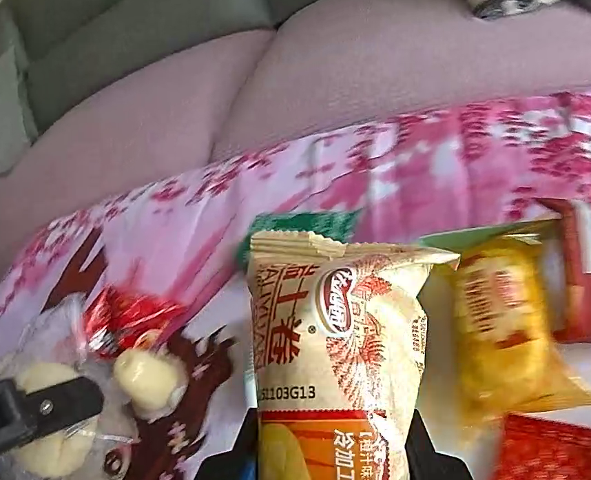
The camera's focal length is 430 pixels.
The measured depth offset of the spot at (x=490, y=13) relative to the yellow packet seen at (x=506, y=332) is 27.2 centimetres.
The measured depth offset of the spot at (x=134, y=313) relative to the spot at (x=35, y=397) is 13.1 centimetres.
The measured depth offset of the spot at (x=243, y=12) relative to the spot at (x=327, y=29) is 27.3 centimetres.
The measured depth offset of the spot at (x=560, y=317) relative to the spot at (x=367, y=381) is 8.4 centimetres.
